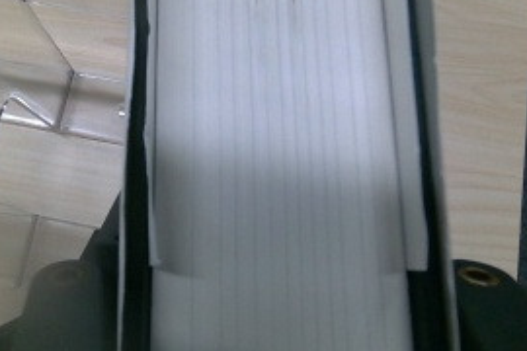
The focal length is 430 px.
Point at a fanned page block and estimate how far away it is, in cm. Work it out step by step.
Pixel: (287, 229)
Edges: (151, 179), (418, 179)
Size in the image = 418 - 151 = 267 px
True size ≈ 4.2 cm
Distance = focal length · true size / size in the image = 430 · 4.2 / 267 = 6.8 cm
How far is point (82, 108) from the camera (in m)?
0.278
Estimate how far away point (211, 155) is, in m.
0.067
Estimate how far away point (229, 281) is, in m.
0.065
